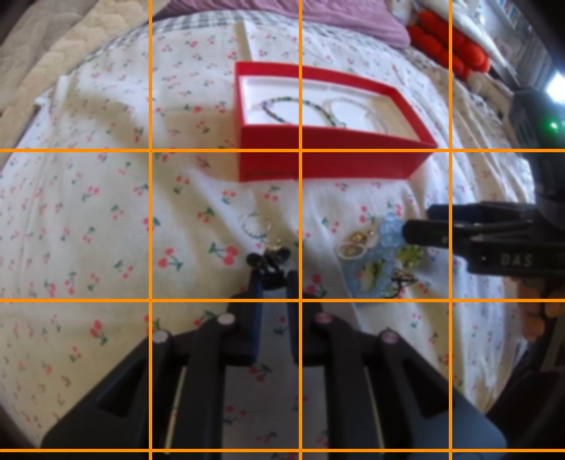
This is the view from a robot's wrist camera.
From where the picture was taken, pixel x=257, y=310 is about 0.087m away.
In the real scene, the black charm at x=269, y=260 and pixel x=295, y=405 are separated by 0.093m, point to point.
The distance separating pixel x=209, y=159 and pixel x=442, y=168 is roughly 0.280m.
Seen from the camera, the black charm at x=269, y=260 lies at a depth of 0.118m.
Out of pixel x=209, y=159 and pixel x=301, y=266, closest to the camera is pixel x=301, y=266.
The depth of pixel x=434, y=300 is 0.137m.
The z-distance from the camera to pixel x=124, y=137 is 0.152m.
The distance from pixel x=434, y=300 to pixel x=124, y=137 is 0.306m.
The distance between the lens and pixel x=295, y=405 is 0.096m.
